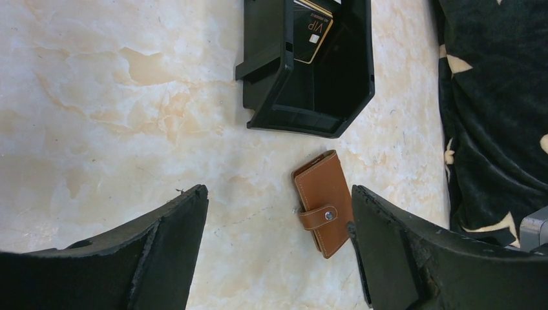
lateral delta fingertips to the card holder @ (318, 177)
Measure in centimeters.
4.5 cm right
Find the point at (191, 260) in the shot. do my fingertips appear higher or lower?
higher
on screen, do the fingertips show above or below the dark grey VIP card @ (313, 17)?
below
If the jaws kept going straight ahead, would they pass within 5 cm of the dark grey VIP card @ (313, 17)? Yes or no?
yes
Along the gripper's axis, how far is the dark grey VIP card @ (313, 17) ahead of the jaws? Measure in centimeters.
21.6 cm
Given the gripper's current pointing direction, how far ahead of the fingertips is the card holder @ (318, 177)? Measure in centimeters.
10.1 cm
